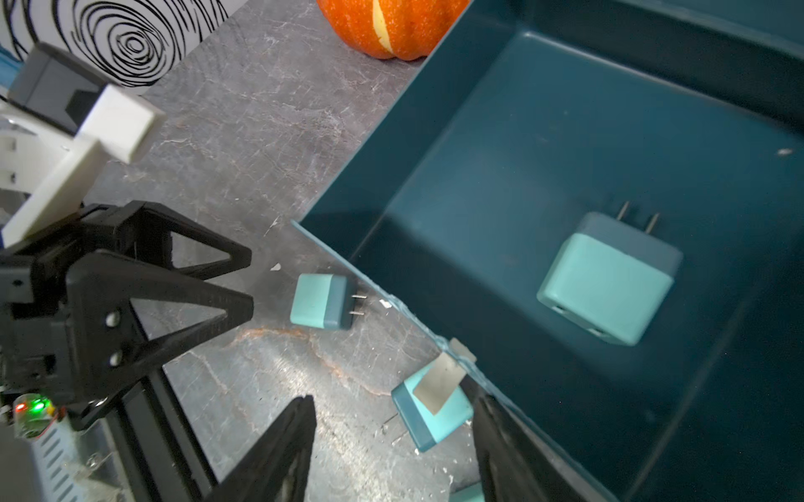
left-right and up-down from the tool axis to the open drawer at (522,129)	Right: 8.0 cm / up: 7.2 cm
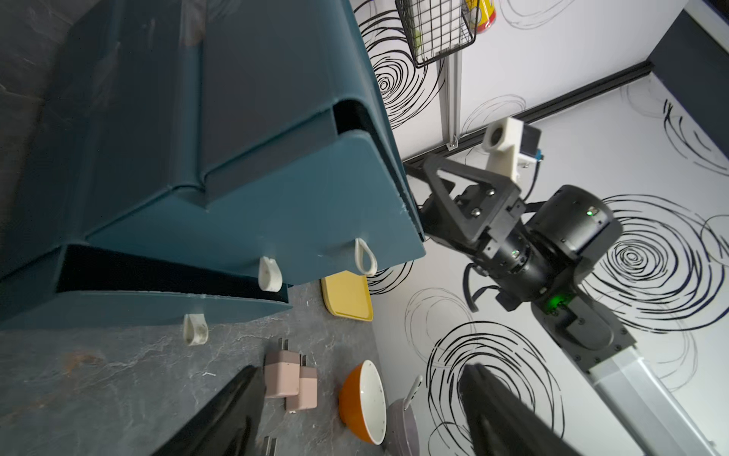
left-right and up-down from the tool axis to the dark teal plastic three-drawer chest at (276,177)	Left: 3.3 cm / up: 6.1 cm
